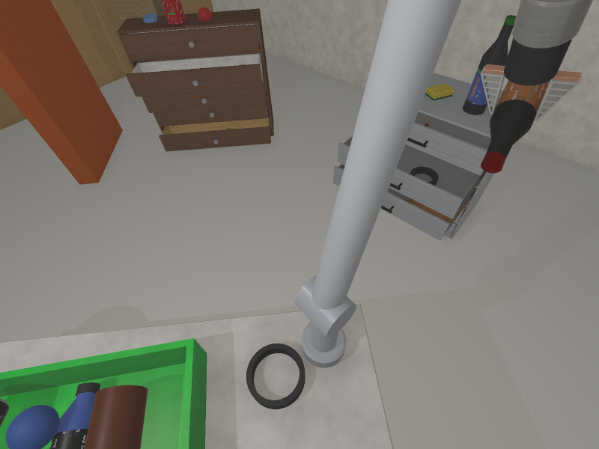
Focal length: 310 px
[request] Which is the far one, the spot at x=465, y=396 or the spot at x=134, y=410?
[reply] The spot at x=465, y=396 is further away.
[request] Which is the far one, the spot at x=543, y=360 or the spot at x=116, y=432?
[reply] The spot at x=543, y=360 is further away.
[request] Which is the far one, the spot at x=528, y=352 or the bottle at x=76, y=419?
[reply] The spot at x=528, y=352 is further away.
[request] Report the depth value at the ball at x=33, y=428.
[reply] Roughly 0.398 m.
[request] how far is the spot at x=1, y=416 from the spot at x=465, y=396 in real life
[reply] About 1.199 m apart.
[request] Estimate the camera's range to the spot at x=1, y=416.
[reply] Somewhere near 0.434 m.
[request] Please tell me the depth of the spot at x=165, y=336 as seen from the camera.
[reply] 0.568 m, roughly.
